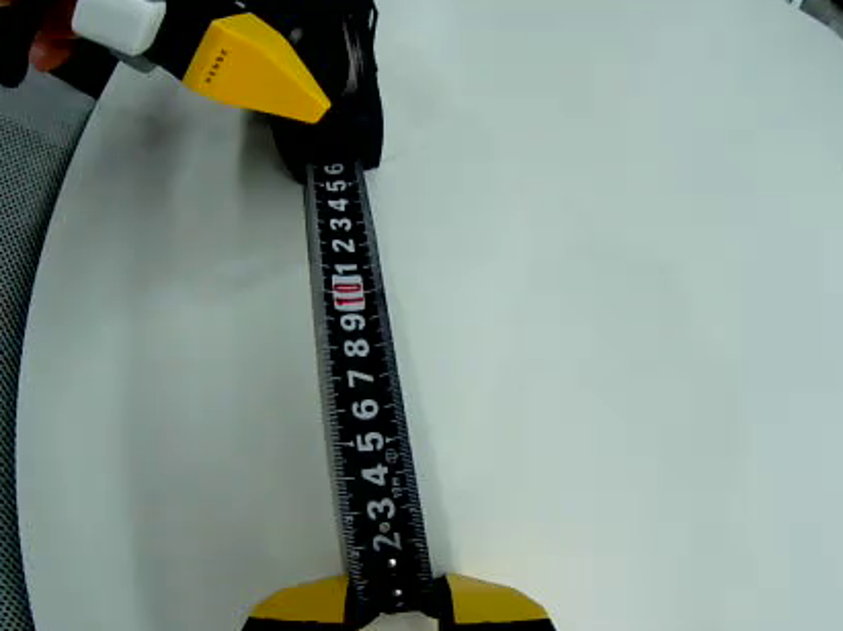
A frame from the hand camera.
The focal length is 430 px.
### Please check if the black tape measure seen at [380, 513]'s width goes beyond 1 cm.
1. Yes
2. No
1

